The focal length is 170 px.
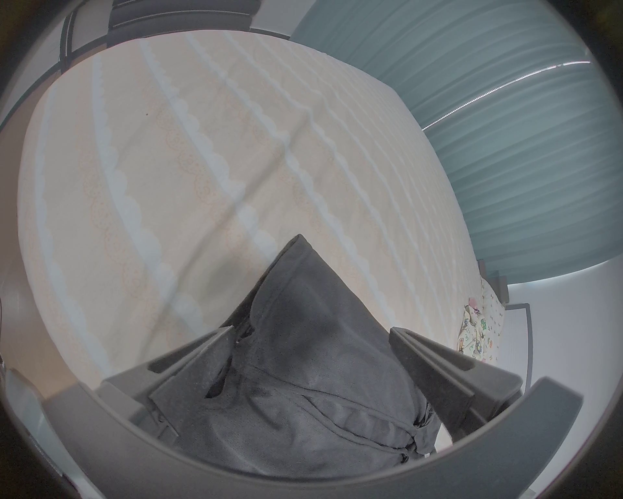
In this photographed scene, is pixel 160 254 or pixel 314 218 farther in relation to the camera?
pixel 314 218

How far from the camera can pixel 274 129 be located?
0.164m

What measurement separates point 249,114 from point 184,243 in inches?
6.06

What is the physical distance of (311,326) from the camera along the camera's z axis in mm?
143

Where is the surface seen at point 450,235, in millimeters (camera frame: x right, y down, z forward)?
(502, -51, 499)

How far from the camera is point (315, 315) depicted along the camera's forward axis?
0.476 feet

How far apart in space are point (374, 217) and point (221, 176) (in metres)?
0.199

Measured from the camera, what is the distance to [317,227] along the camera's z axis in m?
0.171

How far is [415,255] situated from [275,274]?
277 mm

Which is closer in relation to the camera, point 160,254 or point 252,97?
point 160,254

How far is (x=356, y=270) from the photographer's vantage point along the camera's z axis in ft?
0.625

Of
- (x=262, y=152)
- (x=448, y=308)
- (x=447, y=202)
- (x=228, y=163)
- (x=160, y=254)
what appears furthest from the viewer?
(x=447, y=202)

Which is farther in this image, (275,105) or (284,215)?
(275,105)

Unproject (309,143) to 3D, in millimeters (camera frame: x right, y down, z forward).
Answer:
(-2, -133, 190)

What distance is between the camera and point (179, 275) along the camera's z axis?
96mm

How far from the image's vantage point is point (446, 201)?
60.4cm

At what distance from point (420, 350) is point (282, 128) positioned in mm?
233

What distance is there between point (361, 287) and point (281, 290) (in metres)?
0.101

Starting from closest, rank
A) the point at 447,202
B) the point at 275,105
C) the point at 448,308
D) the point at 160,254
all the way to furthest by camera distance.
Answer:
the point at 160,254
the point at 275,105
the point at 448,308
the point at 447,202

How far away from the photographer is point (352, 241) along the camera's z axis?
0.196 meters

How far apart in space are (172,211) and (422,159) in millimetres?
734

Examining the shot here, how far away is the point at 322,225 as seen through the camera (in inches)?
6.90

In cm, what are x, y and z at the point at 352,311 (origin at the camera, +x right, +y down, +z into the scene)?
(4.5, 6.8, 17.5)
